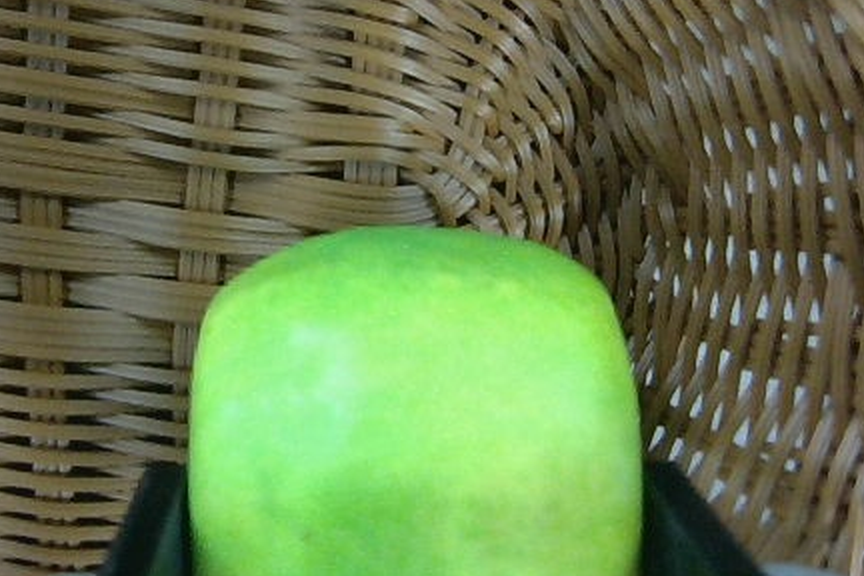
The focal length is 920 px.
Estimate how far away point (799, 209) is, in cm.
17.1
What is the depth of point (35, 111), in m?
0.182
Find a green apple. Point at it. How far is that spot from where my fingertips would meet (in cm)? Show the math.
Where the fingertips would meet: at (410, 509), depth ≈ 16.0 cm
Green apple: at (419, 449), depth ≈ 13.1 cm
Ahead = object depth - fingertip depth = 13.1 - 16.0 = -2.9 cm
Right of the fingertips ≈ -0.1 cm
Down from the fingertips ≈ -1.9 cm
Distance = √(ahead² + right² + down²) = √((-2.9)² + (-0.1)² + (-1.9)²) = 3.5 cm
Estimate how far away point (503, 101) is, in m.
0.196
